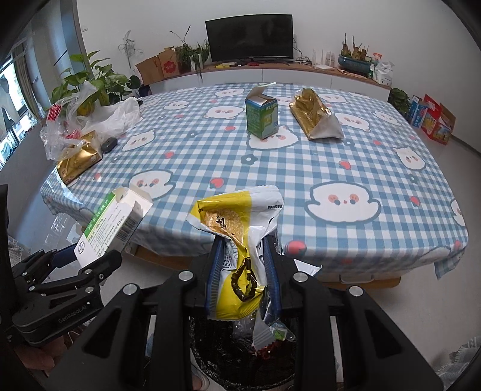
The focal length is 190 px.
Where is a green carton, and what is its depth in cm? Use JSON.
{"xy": [261, 115], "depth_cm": 31.0}
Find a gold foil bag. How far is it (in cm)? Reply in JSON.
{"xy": [312, 115], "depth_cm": 36.1}
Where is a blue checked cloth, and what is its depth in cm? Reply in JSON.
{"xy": [300, 169], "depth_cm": 29.6}
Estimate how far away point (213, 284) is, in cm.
7.9
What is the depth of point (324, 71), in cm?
113.1
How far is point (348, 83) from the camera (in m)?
1.14
